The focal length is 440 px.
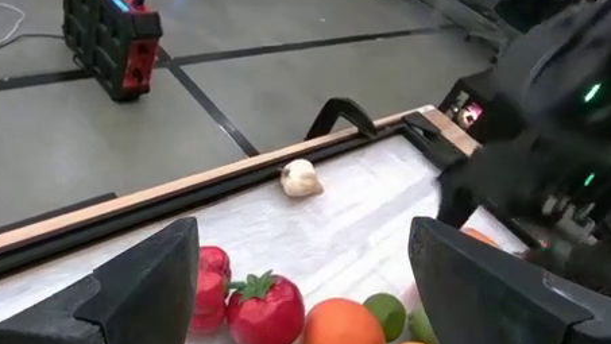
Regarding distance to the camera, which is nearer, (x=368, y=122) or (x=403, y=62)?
(x=368, y=122)

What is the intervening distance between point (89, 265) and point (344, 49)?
324.5 centimetres

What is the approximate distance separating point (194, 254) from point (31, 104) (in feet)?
6.479

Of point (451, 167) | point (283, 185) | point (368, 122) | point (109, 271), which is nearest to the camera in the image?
point (109, 271)

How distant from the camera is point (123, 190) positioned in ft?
5.202

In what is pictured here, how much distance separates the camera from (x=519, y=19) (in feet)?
14.805

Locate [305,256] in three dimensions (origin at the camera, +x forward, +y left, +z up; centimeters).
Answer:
(52.3, 0.2, -10.1)

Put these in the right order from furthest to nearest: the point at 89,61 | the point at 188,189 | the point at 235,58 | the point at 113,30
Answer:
the point at 235,58, the point at 89,61, the point at 113,30, the point at 188,189

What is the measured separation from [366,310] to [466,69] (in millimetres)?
4190

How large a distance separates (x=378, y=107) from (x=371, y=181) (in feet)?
7.675

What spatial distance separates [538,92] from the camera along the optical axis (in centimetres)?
30.2

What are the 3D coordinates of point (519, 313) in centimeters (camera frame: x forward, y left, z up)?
(7.1, -3.3, -2.2)

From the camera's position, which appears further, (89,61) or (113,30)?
(89,61)

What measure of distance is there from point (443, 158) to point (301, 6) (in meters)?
3.256

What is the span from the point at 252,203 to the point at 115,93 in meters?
1.614

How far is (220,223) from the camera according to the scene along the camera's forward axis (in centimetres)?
50.5

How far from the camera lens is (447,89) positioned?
12.006 feet

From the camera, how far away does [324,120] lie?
2.535 ft

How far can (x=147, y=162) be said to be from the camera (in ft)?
5.706

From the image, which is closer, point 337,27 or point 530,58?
point 530,58

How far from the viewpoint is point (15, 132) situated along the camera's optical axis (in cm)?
156.7

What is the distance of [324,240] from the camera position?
0.557 meters

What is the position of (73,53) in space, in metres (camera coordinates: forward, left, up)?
(2.036, 1.144, 0.585)
